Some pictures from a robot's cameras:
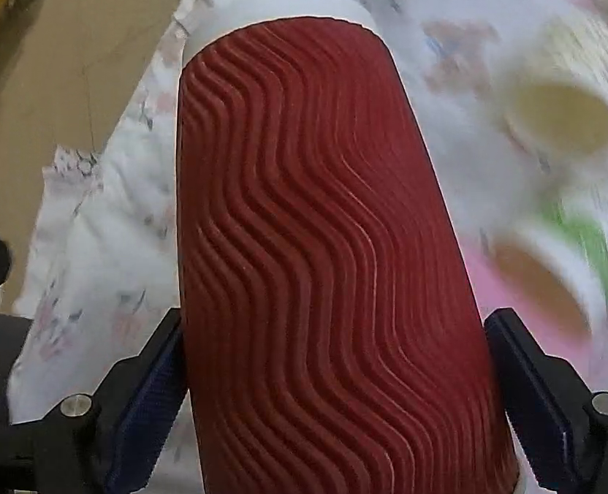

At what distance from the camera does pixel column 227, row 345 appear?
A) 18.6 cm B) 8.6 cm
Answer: B
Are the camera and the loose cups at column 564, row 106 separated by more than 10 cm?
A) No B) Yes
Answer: B
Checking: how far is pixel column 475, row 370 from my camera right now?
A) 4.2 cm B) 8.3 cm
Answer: B
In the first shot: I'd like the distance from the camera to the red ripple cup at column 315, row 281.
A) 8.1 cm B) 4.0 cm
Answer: A
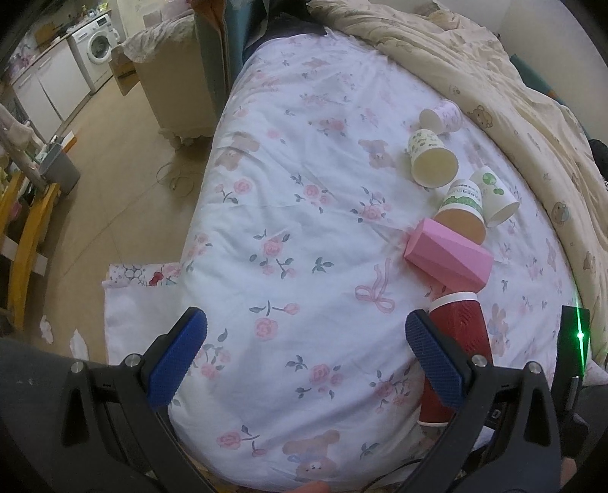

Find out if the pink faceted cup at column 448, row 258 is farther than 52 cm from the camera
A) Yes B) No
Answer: B
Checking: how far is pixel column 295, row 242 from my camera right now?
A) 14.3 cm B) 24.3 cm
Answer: B
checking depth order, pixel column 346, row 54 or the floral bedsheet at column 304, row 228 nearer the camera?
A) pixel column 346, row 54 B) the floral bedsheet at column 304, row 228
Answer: B
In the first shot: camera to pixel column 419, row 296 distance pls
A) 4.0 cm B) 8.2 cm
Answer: B
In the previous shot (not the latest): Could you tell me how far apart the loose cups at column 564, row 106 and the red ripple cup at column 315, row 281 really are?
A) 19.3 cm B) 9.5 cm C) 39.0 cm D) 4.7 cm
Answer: A
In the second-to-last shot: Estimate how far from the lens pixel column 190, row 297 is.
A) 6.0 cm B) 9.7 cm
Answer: B
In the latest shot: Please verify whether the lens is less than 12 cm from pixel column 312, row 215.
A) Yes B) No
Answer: B
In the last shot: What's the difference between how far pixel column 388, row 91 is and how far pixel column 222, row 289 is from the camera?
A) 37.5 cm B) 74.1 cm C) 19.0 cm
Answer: C
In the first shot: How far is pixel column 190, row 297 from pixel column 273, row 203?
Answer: 2.9 cm
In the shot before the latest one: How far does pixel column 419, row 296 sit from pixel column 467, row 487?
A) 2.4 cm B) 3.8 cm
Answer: B
